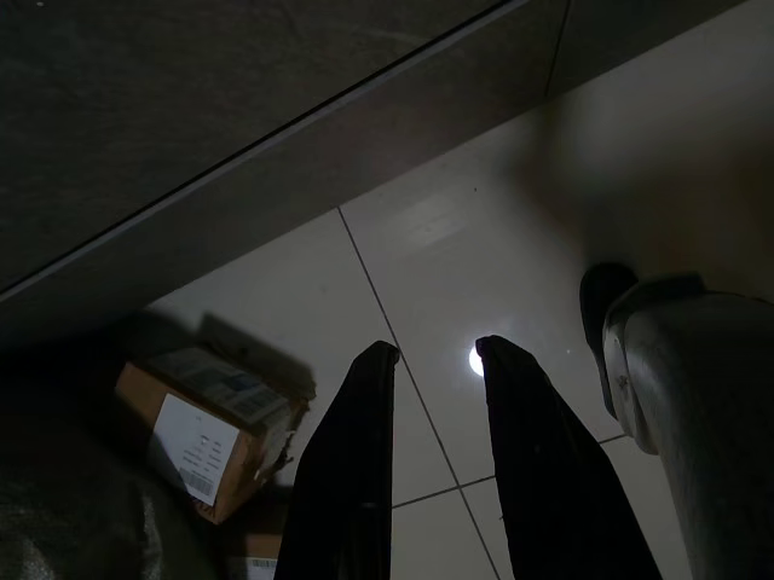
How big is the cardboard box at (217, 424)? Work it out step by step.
True span ≈ 22.4 cm
Edge pixels: (149, 358), (270, 475)
Span in the image = √((270 − 149)² + (475 − 358)²) = 168 px
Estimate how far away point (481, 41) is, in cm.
32.5
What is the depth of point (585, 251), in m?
0.626
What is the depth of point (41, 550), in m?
0.419
